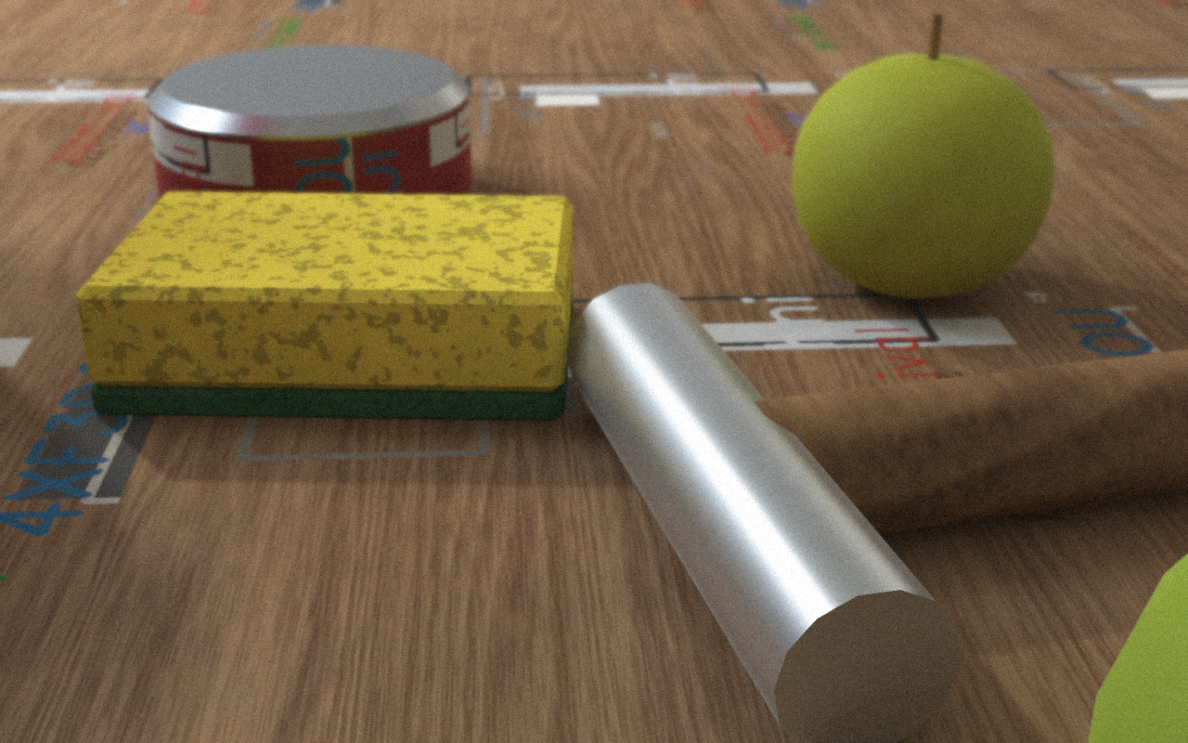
What's the camera's distance to the can @ [313, 123]?
(1) 17.6 cm (2) 36.2 cm
(2) 36.2 cm

From this vantage point, how far off is the point at [96, 287]?
(1) 13.7 cm (2) 28.2 cm
(2) 28.2 cm

Tell me the distance between the camera and the point at [1127, 342].
(1) 66.1 cm (2) 8.1 cm (3) 16.3 cm (4) 32.8 cm
(4) 32.8 cm

The sponge @ [335, 307] nearer to the lens than the point at [116, 56]?
(1) No (2) Yes
(2) Yes

farther from camera: the point at [65, 476] than the point at [923, 150]?
(1) Yes (2) No
(2) No

How far does the camera sit from the point at [393, 22]?
(1) 62.4 cm (2) 42.4 cm
(1) 62.4 cm

What's the depth of the point at [468, 12] in this frame?
(1) 133.9 cm (2) 64.3 cm
(2) 64.3 cm

